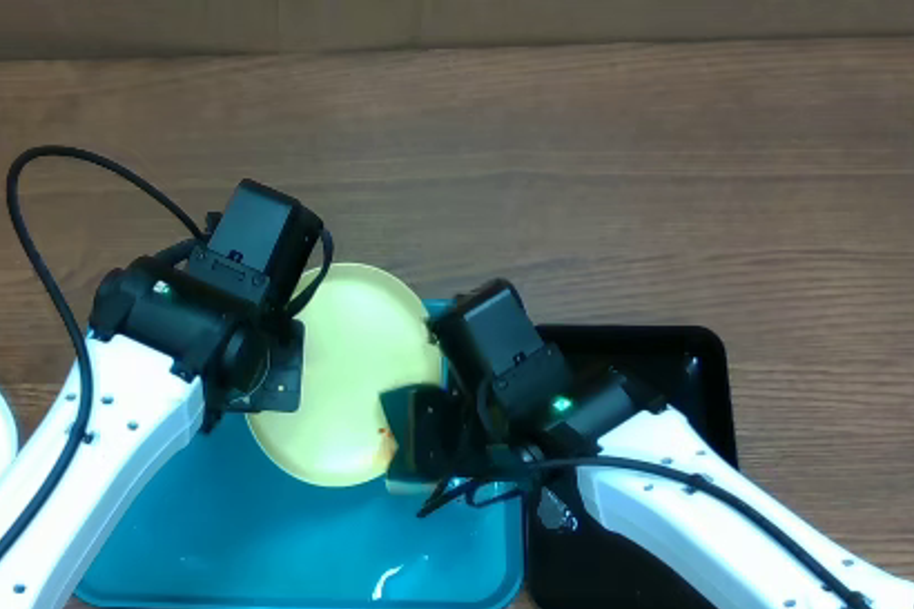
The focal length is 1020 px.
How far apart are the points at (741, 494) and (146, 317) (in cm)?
31.1
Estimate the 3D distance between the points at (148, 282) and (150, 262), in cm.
1.7
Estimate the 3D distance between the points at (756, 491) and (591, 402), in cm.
10.6
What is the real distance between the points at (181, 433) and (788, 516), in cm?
30.0
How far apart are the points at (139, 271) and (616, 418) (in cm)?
27.2
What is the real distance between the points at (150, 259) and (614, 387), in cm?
27.0
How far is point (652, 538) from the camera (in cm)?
54.3
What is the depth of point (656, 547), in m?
0.545
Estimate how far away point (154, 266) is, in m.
0.534
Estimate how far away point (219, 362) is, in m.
0.523
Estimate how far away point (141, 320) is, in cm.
51.2
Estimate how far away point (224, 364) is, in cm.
53.2
